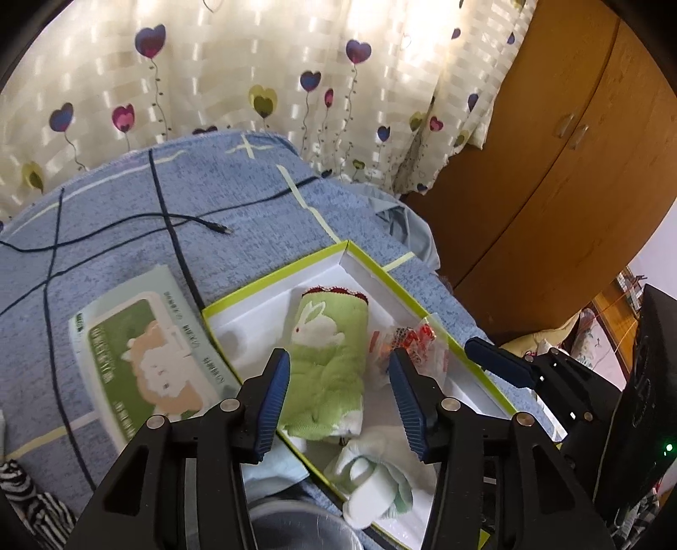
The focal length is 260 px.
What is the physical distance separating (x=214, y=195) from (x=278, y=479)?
0.30m

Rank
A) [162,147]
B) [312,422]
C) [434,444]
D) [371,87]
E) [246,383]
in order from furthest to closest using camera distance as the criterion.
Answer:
[371,87]
[162,147]
[312,422]
[246,383]
[434,444]

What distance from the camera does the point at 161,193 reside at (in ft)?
0.85

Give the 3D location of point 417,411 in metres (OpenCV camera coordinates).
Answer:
(0.026, 0.041, 0.076)

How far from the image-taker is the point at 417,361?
195 millimetres

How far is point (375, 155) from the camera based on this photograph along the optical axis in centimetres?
65.4

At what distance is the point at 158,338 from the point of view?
0.11 m

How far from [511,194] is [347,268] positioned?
0.74m

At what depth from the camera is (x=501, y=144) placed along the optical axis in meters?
0.62

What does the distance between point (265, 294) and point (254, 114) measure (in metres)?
0.43

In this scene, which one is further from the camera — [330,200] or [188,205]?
[330,200]

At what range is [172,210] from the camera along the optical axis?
0.820ft

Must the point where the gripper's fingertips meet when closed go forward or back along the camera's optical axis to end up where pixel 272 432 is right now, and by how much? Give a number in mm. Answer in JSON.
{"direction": "back", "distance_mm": 51}

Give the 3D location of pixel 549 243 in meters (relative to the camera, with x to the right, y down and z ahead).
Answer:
(0.677, -0.140, 0.620)

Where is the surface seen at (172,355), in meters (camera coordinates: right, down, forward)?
(-0.084, 0.034, 0.110)

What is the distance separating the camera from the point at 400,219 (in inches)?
26.09

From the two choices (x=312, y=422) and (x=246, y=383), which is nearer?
(x=246, y=383)

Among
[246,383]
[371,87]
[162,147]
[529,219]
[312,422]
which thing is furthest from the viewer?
[529,219]

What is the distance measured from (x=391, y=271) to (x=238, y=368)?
0.618 feet

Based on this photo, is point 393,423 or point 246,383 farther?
point 393,423

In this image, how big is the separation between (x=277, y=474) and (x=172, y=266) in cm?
19.8

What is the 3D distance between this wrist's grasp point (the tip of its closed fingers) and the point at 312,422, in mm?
47

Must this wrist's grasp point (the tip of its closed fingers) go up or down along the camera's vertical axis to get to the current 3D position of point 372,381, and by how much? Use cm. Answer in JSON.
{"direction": "down", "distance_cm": 3.7}

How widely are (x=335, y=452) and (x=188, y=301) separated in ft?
0.55

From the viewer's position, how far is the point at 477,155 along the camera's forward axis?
700mm

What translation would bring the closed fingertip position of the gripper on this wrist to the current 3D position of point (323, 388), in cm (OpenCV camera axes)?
(-0.9, 2.7, 2.1)

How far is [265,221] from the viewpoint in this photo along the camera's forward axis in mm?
278
